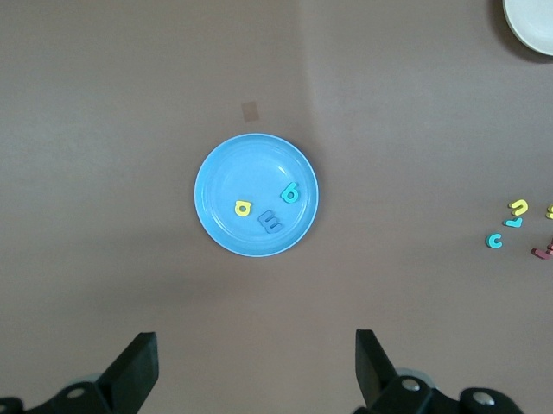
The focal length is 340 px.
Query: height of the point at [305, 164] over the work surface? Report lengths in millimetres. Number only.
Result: 20
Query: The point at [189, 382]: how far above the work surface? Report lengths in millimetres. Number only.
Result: 0
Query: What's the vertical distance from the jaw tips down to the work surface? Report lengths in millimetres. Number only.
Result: 400
